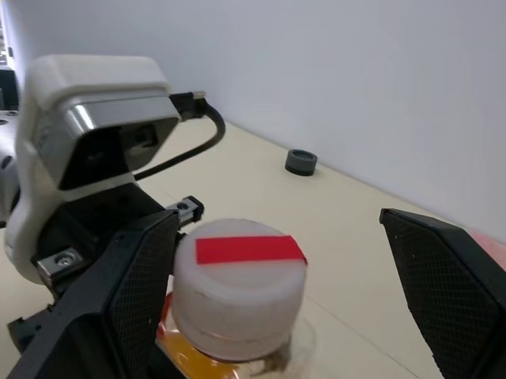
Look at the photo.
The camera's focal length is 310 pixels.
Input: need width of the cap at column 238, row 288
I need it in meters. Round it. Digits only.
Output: 0.04
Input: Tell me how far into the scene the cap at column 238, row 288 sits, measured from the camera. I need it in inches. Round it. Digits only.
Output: 3
